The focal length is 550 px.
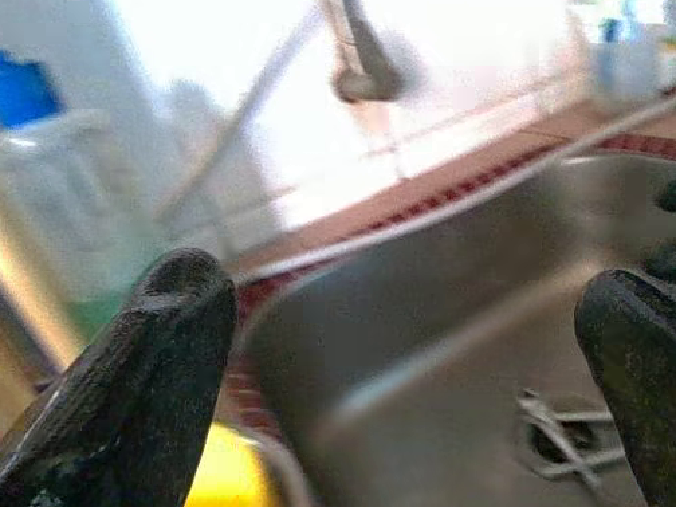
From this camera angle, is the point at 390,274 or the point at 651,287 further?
the point at 390,274

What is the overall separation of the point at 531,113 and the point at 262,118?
0.315 m

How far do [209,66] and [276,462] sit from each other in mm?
354

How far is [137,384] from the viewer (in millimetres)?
67

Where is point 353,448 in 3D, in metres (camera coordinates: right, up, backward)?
(0.014, -0.165, -0.457)

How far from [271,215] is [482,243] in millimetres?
202

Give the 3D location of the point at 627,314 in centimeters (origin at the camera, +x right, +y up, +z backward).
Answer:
(4.6, -1.0, -8.4)

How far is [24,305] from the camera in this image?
291mm

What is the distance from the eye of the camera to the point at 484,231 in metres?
0.509

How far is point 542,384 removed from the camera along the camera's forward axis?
47.1 centimetres

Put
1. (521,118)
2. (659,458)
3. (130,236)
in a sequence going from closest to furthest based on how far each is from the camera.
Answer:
(659,458), (130,236), (521,118)

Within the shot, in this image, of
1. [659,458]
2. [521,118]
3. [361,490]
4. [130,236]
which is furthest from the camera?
[521,118]

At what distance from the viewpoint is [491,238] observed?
20.27 inches

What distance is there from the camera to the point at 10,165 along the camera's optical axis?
270 mm

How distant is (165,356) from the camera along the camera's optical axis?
73 mm

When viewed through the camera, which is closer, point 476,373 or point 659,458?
point 659,458

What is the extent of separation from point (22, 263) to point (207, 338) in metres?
0.245

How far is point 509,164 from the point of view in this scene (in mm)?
524

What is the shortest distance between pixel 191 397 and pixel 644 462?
0.226 feet

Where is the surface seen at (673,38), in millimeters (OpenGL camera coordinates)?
(359, 231, -558)

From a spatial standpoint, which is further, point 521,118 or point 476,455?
point 521,118

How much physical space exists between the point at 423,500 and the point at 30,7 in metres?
0.466

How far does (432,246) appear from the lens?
49.1 centimetres
